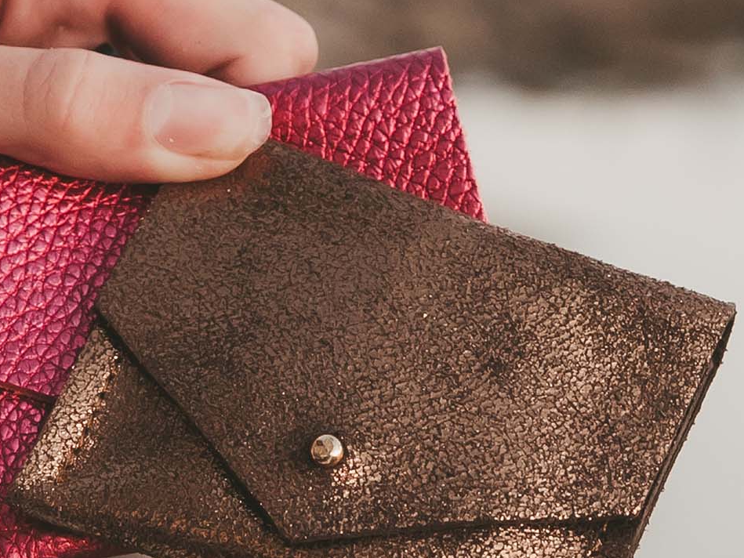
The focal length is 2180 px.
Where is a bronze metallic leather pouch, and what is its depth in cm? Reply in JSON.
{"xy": [379, 418], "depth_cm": 37.7}
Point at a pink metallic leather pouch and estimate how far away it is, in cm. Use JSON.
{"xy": [59, 262], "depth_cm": 39.9}
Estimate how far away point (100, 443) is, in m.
0.380
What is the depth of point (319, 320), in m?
0.383
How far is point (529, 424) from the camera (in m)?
0.377
